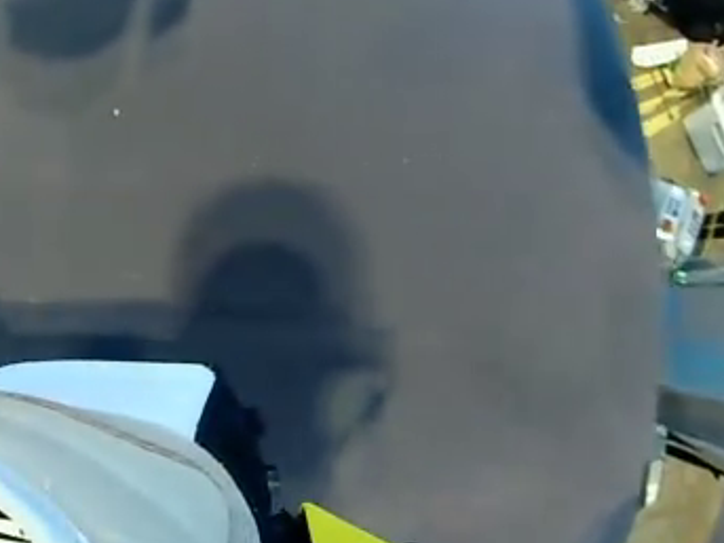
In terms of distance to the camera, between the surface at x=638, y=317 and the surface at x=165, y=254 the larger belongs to the surface at x=638, y=317.
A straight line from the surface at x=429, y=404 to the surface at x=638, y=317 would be 19cm long.
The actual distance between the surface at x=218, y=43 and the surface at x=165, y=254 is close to 14cm.
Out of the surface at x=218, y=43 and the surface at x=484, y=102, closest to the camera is the surface at x=218, y=43.
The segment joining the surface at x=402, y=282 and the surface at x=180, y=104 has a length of 16cm.
